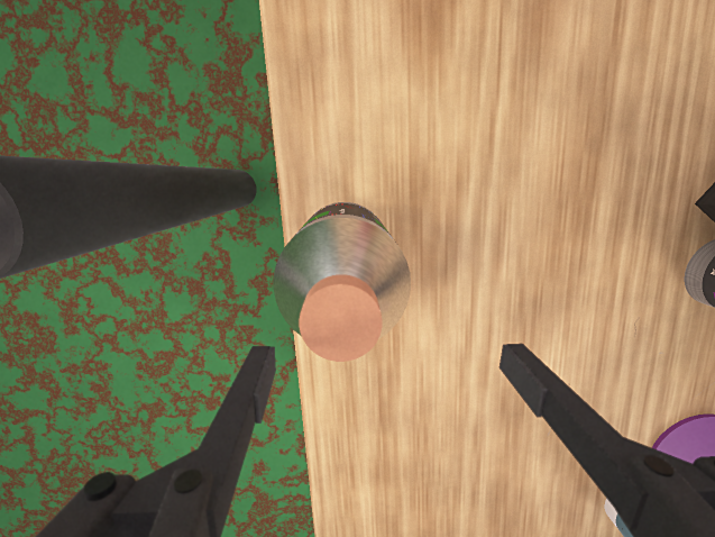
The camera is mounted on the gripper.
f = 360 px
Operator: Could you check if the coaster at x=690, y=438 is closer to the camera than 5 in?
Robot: No
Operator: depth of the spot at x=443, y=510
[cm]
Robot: Approximately 33.9 cm
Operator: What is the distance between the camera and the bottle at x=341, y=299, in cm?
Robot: Approximately 12.7 cm
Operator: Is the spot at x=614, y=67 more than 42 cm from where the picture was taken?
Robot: No
